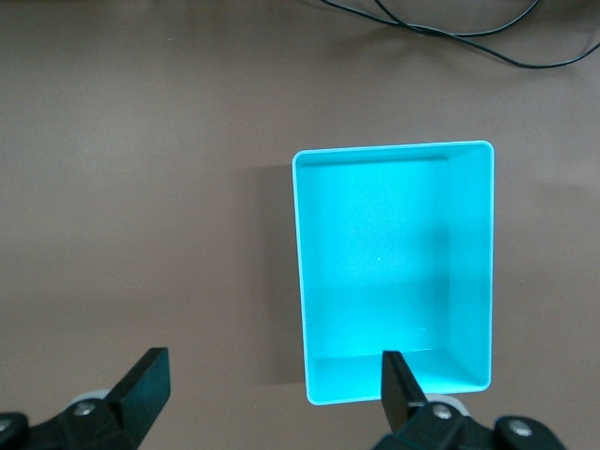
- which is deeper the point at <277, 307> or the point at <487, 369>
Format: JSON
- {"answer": "point at <277, 307>"}
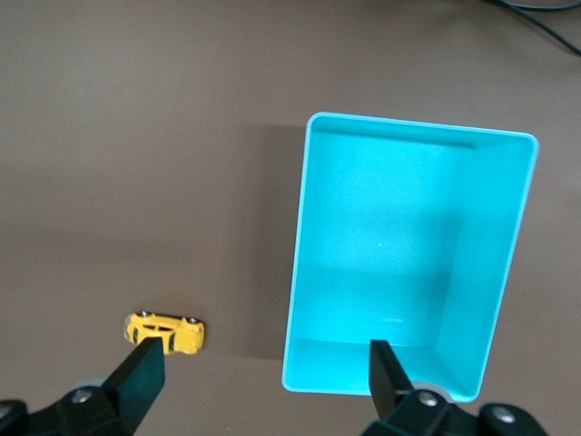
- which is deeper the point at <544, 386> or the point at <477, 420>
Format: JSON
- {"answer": "point at <544, 386>"}
